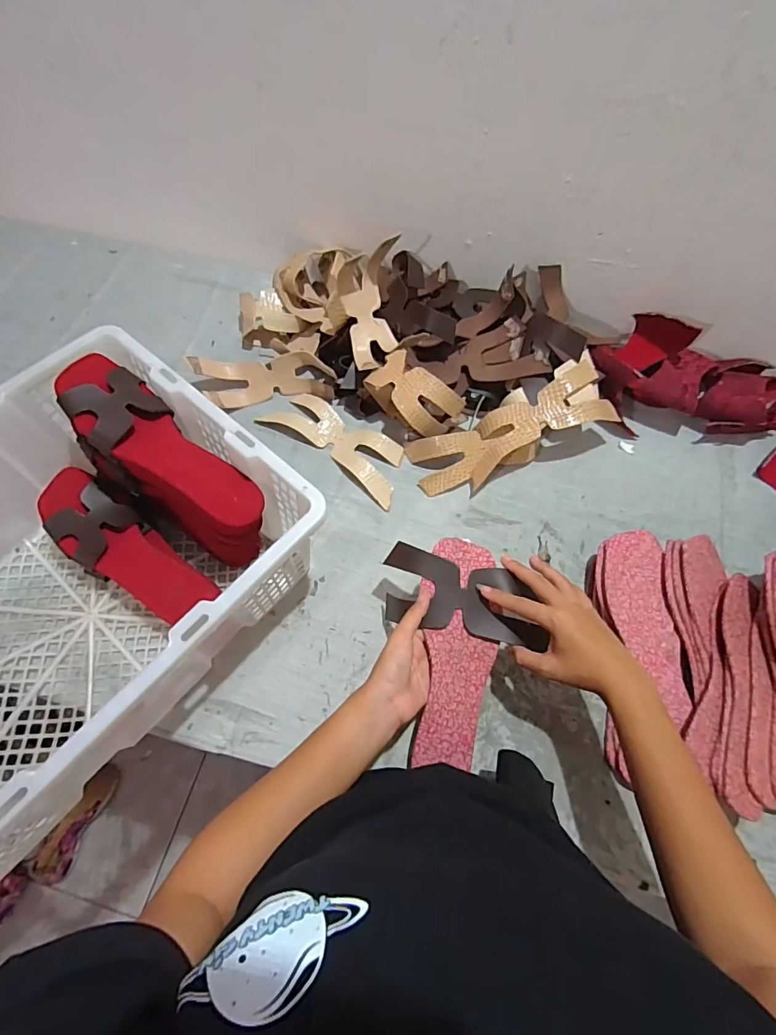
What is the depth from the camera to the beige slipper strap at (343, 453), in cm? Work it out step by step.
Opposite edges: (256, 418), (389, 509)
True size parallel to the image plane ≈ 22.4 cm
Size in pixels = √((389 - 256)² + (509 - 418)²) = 161 px
Focal length ≈ 470 px
Distance = focal length · true size / size in pixels = 470 · 22.4 / 161 = 65.4 cm
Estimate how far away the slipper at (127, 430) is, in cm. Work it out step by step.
Opposite edges: (72, 363), (246, 527)
True size parallel to the image plane ≈ 24.7 cm
Size in pixels = √((246 - 72)² + (527 - 363)²) = 239 px
Distance = focal length · true size / size in pixels = 470 · 24.7 / 239 = 48.6 cm
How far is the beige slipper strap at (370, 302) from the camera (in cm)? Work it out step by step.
Opposite edges: (377, 247), (376, 369)
True size parallel to the image plane ≈ 16.6 cm
Size in pixels = √((377 - 376)² + (369 - 247)²) = 122 px
Distance = focal length · true size / size in pixels = 470 · 16.6 / 122 = 64.0 cm
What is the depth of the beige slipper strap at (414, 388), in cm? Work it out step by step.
Opposite edges: (376, 370), (448, 430)
True size parallel to the image plane ≈ 12.4 cm
Size in pixels = √((448 - 376)² + (430 - 370)²) = 94 px
Distance = focal length · true size / size in pixels = 470 · 12.4 / 94 = 62.0 cm
